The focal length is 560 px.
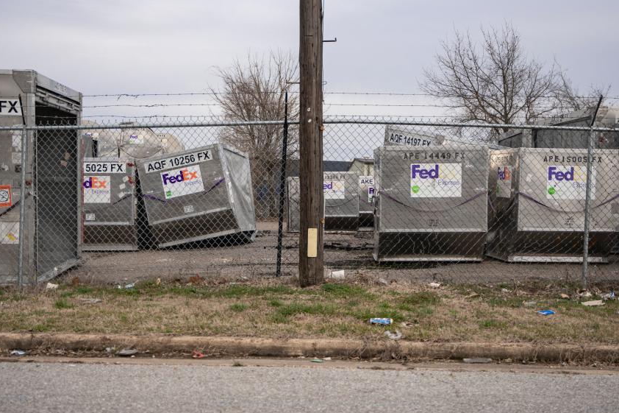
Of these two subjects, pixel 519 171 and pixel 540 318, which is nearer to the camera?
pixel 540 318

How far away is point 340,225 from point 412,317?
14.2m

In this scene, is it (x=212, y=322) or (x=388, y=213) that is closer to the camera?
(x=212, y=322)

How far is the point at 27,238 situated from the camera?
7494mm

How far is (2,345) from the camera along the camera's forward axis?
5142 millimetres

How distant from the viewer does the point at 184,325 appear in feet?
17.9

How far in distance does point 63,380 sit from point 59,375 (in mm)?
173

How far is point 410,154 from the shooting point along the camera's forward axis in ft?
31.6

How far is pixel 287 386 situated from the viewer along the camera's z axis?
4125 mm

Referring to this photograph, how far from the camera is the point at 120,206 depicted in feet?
42.2

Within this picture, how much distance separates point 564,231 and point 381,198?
3413mm

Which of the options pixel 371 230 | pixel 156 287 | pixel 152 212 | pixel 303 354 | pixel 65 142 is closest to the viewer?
pixel 303 354

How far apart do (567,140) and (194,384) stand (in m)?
10.3

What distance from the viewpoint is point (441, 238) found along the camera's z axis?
385 inches

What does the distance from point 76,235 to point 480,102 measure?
20.2m

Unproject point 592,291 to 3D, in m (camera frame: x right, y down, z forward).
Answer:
(3.78, 1.14, 7.37)

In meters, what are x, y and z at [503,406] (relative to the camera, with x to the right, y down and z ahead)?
(1.31, 1.35, 3.73)

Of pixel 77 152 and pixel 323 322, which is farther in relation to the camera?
pixel 77 152

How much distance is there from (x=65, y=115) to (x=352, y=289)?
568 cm

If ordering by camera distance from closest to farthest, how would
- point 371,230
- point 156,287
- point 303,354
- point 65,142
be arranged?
point 303,354 → point 156,287 → point 65,142 → point 371,230

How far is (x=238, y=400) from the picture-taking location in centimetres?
384

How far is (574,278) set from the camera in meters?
8.33

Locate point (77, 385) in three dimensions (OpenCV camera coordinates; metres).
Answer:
(-1.69, 1.31, 4.14)
